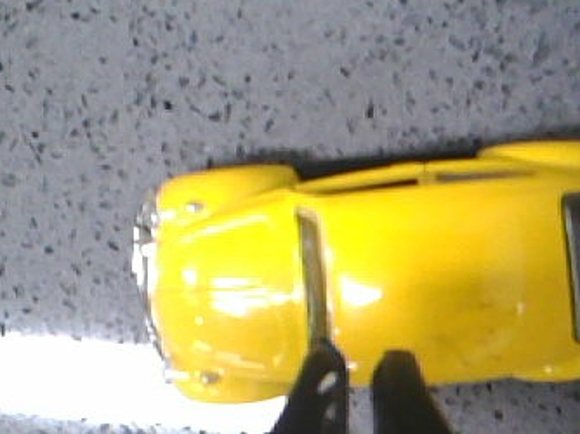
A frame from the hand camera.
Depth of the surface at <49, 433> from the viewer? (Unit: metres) Maybe 0.20 m.
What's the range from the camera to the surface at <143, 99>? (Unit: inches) It's roughly 8 in from the lens.
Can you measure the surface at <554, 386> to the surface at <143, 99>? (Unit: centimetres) I'd say 11 cm.
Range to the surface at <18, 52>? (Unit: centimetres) Roughly 20 cm.
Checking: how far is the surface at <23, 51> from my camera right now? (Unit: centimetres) The camera is 20 cm from the surface at <23, 51>.
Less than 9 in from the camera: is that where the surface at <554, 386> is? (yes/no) Yes.
